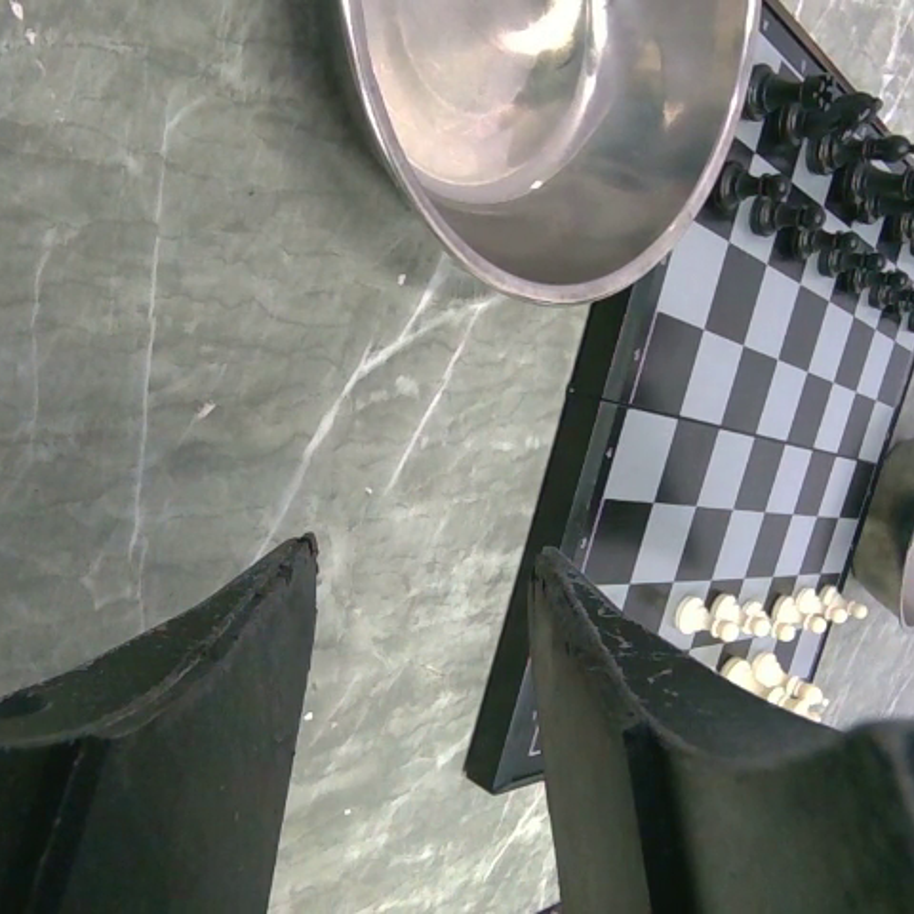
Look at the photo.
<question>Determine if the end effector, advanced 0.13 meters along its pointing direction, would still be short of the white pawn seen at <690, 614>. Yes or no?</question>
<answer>No</answer>
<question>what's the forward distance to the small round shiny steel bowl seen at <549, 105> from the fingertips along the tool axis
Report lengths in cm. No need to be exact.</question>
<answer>About 14 centimeters</answer>
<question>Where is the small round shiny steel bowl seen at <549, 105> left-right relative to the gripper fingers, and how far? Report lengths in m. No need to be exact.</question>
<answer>Right by 0.03 meters</answer>
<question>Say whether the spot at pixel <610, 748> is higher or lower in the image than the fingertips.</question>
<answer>Lower</answer>
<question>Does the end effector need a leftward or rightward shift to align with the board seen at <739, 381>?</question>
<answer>Right</answer>
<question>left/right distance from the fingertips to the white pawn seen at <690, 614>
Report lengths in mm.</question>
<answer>Right by 103 millimeters</answer>
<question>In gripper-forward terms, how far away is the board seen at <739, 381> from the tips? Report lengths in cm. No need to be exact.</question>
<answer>About 15 centimeters</answer>
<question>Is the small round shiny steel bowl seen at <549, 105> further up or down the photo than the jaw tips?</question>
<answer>Up</answer>
